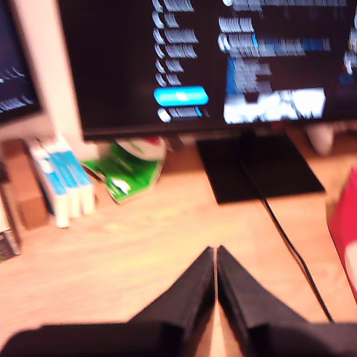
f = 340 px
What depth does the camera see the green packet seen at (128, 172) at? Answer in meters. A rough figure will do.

0.56 m

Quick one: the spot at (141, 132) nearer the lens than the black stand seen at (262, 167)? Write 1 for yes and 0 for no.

1

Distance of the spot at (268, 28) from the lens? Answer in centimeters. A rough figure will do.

41 cm

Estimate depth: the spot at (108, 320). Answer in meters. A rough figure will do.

0.38 m

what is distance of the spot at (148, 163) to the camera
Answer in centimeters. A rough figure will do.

57 cm

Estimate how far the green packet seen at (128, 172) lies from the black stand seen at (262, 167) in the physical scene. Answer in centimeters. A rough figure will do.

23 cm

